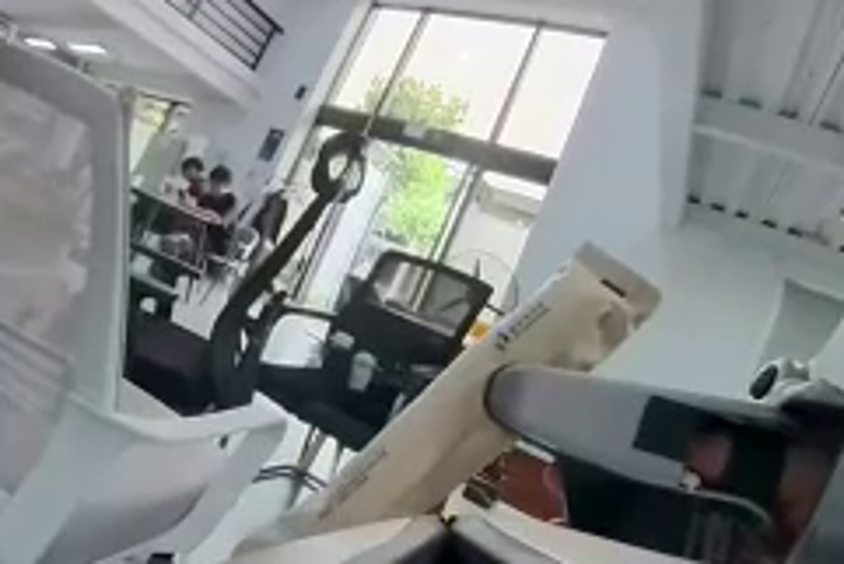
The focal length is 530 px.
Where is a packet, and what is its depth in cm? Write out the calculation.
Location: (506, 348)
Edge pixels: (426, 386), (494, 462)
Span in pixels = sqrt((494 - 426)**2 + (462 - 386)**2) = 102 px
Actual span ~ 3.9 cm
Distance = focal length * actual span / span in pixels = 530 * 3.9 / 102 = 20.3 cm
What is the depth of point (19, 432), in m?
0.465
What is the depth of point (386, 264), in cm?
193.9
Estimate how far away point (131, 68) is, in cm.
556.4
